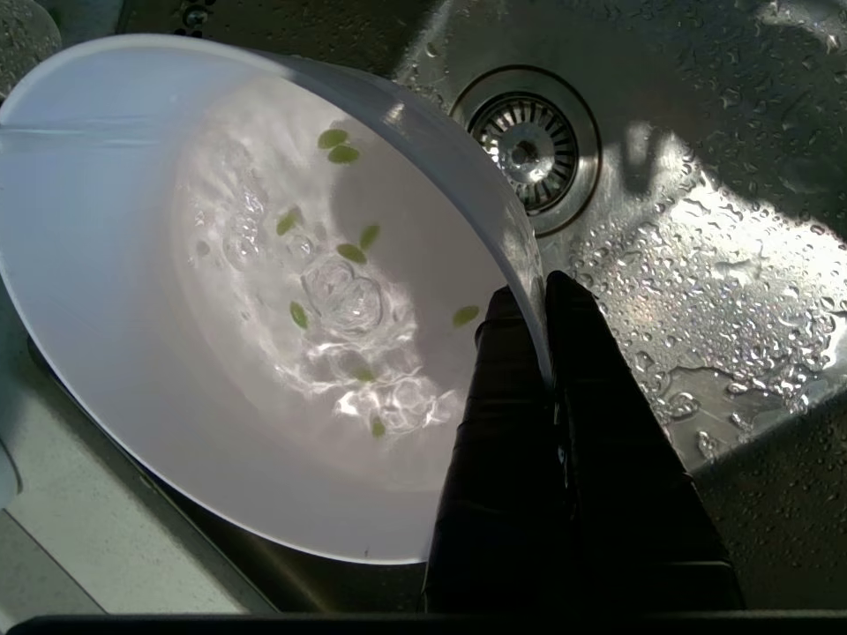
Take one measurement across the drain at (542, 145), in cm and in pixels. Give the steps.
Physical span ≈ 10.5 cm
Opposite edges: (491, 72), (584, 204)
Span in pixels = sqrt((584 - 491)^2 + (204 - 72)^2) = 161 px
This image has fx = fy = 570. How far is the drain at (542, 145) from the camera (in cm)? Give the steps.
Distance from the camera = focal length * physical span / span in pixels = 570 * 10.5 / 161 = 37.2 cm
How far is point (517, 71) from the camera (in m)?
0.365
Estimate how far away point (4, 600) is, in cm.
41.3
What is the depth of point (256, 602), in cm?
36.5
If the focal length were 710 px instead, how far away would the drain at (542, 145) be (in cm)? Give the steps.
Distance from the camera = focal length * physical span / span in pixels = 710 * 10.5 / 161 = 46.3 cm
